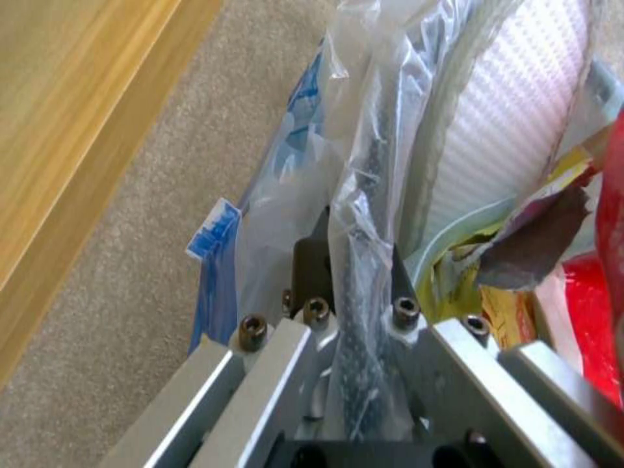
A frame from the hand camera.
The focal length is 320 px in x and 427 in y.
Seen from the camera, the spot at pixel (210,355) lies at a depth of 8.5 centimeters.
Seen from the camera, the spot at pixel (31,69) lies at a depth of 32.2 centimeters.
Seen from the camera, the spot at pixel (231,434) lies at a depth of 6.5 centimeters.
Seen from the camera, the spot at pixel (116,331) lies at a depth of 37.4 centimeters.
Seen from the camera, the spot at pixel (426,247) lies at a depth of 15.0 centimeters.
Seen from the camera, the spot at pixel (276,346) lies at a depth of 8.5 centimeters.
